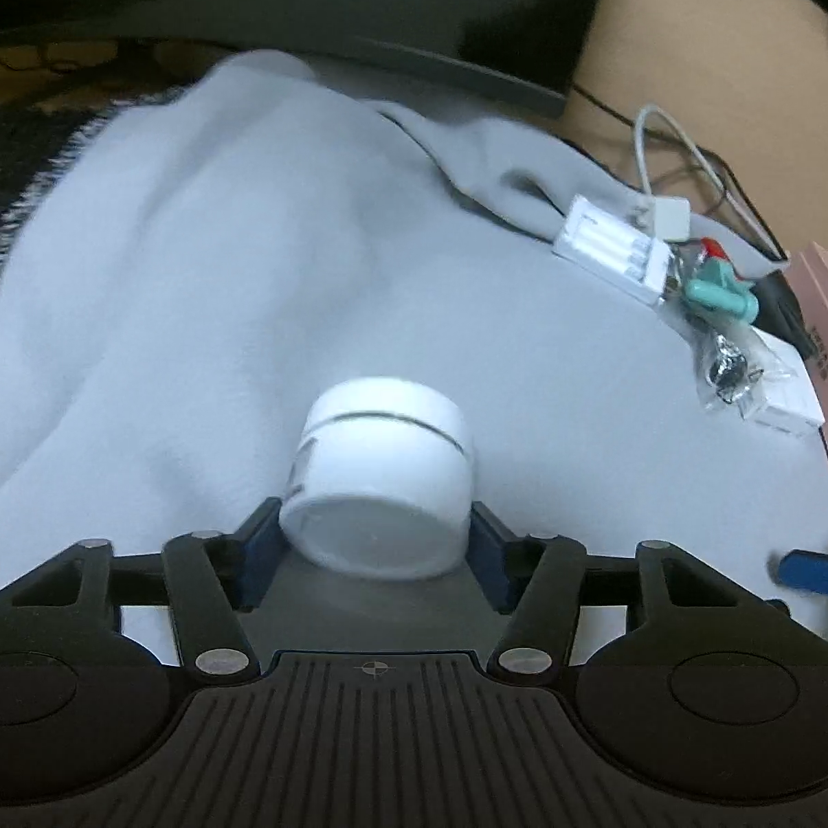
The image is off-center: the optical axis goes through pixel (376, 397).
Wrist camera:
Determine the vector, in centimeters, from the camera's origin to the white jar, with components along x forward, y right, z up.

[11.6, 0.3, -2.1]

